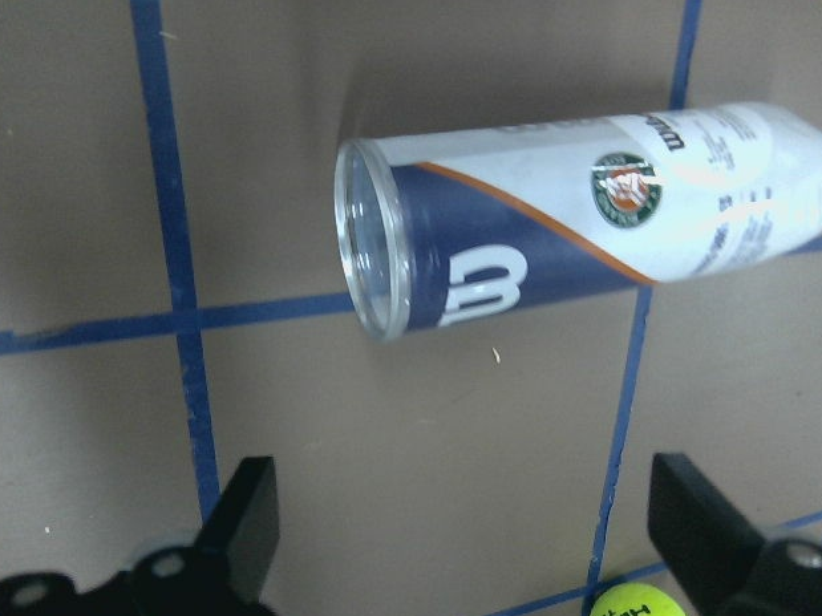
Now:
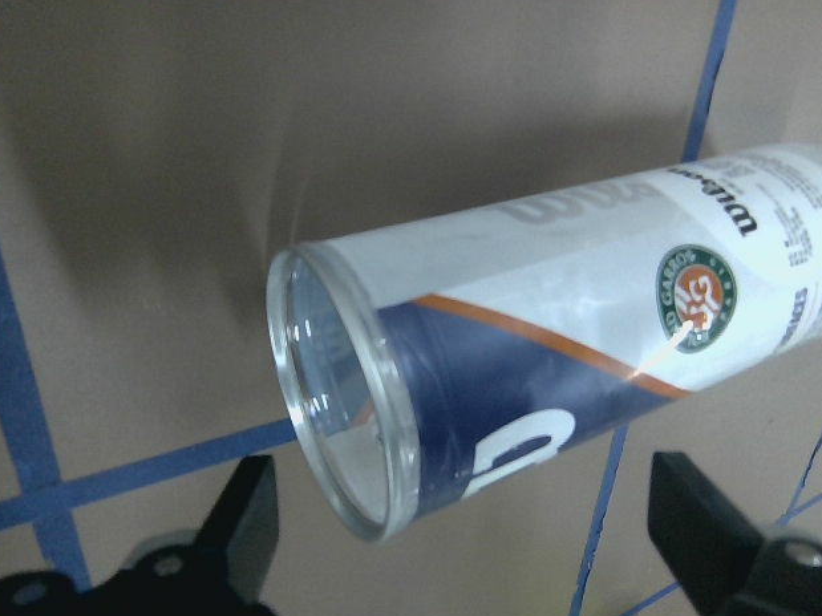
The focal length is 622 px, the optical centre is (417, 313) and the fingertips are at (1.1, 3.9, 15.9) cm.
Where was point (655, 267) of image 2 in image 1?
[591, 163]
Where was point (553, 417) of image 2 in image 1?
[509, 253]
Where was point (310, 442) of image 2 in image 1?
[354, 286]
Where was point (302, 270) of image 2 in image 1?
[358, 161]
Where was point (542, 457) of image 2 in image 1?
[509, 294]
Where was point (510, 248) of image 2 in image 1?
[487, 144]
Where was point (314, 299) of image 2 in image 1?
[366, 185]
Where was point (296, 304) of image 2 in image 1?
[354, 189]
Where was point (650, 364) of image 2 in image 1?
[585, 230]
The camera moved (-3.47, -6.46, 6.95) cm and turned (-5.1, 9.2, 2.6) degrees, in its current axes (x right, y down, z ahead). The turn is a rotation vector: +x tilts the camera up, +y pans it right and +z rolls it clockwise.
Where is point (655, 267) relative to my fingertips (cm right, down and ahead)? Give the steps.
Same point in image 1: (591, 163)
Lens distortion: small
With the camera's turn undone = (591, 163) rotated by (5.1, -9.2, -2.6) degrees = (482, 103)
Disparity in x = 482 − 655 = -173 px
Pixels from centre = 482 − 417 = 65 px
Depth = (focal length × move right − pixels from centre × move ahead) ÷ disparity = (622 × (-3.47) − 65 × 6.95) ÷ (-173) = (-2158.34 − 451.75) ÷ (-173) = -2610.09 ÷ (-173) = 15.1 cm
Right of the camera = (x − centre x) × depth ÷ focal length = (655 − 417) × 15.1 ÷ 622 = 5.8 cm
Down from the camera = (y − centre y) × depth ÷ focal length = (267 − 313) × 15.1 ÷ 622 = -1.1 cm
Offset = (right, down, depth) − fingertips = (5.8, -1.1, 15.1) − (1.1, 3.9, 15.9) = (4.7, -5.0, -0.8) cm
Is that point where the fingertips would close? no
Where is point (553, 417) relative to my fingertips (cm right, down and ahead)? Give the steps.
Same point in image 1: (509, 253)
Lens distortion: small
With the camera's turn undone = (509, 253) rotated by (5.1, -9.2, -2.6) degrees = (405, 195)
Disparity in y = 195 − 417 = -222 px
Pixels from centre = 195 − 313 = -118 px
Depth = (focal length × move down − pixels from centre × move ahead) ÷ disparity = (622 × (-6.46) − (-118) × 6.95) ÷ (-222) = (-4018.12 − (-820.1)) ÷ (-222) = -3198.02 ÷ (-222) = 14.4 cm
Right of the camera = (x − centre x) × depth ÷ focal length = (553 − 417) × 14.4 ÷ 622 = 3.1 cm
Down from the camera = (y − centre y) × depth ÷ focal length = (417 − 313) × 14.4 ÷ 622 = 2.4 cm
Offset = (right, down, depth) − fingertips = (3.1, 2.4, 14.4) − (1.1, 3.9, 15.9) = (2.0, -1.5, -1.5) cm
Is that point where the fingertips would close? maybe
